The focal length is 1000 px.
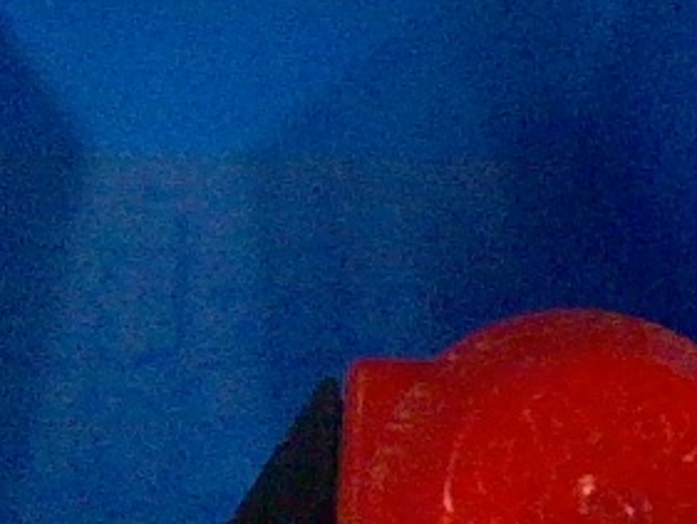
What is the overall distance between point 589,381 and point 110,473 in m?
0.29

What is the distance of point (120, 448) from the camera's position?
34.7 centimetres

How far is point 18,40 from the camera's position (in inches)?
16.64

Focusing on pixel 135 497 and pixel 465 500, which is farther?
pixel 135 497

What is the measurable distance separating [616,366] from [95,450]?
300 mm

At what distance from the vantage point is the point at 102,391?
0.36 meters

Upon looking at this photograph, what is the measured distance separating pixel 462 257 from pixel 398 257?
29 mm

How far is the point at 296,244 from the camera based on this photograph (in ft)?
1.41

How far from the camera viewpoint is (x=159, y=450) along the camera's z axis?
0.35 meters

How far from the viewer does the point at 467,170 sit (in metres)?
0.48

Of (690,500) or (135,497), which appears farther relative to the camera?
(135,497)

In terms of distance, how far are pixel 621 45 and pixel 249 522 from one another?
40.2cm

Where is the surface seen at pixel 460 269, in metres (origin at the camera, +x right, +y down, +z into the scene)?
(0.048, 0.003, 0.427)

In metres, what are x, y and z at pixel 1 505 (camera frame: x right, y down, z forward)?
(-0.110, 0.077, 0.328)

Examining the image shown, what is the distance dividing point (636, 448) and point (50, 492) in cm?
29.6

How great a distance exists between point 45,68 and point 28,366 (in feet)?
0.45

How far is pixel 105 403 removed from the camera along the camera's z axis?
36.0 centimetres

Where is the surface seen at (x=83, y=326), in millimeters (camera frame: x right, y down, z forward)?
(-100, 24, 386)

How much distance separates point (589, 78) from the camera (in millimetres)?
455

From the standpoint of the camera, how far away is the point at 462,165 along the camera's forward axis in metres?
0.48
